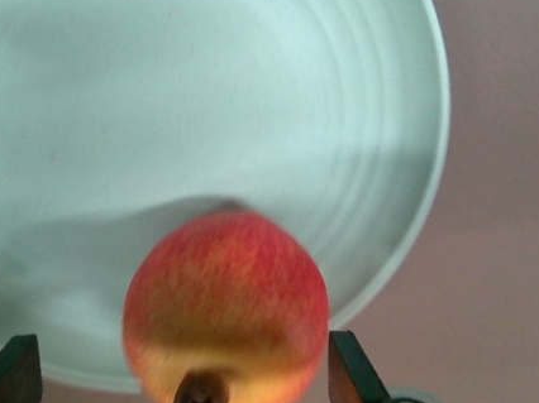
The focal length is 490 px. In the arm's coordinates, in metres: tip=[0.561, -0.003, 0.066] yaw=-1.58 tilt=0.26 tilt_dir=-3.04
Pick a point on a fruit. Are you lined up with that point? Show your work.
Fruit: at (227, 316)
Going straight down, the gripper lands at: (184, 344)
Gap right in the picture: about 0.014 m
Gap up in the picture: about 0.014 m
Picture right, in the arm's axes = (cos(yaw), sin(yaw)) = (cos(-1.58), sin(-1.58)) = (-0.009, -1.000)
Picture up, in the arm's axes = (-sin(yaw), cos(yaw)) = (1.000, -0.009)
Move = gap right * picture right + gap up * picture up = 0.014 * (-0.009, -1.000) + 0.014 * (1.000, -0.009) = (0.014, -0.014) m
Target = tip + move = (0.561, -0.003) + (0.014, -0.014) = (0.575, -0.017) m
Distance to move = sqrt(0.014^2 + (-0.014)^2) = 0.01980 m
Lined up (within 0.02 m)? 0.01980 < 0.02, so yes
